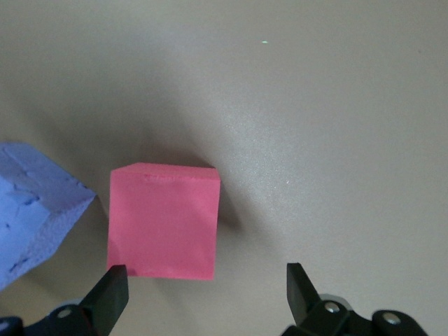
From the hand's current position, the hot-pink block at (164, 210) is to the left.
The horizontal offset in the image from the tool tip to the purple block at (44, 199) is 0.091 m left.
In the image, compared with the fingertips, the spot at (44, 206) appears higher.
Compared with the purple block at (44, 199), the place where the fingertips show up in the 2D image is lower.
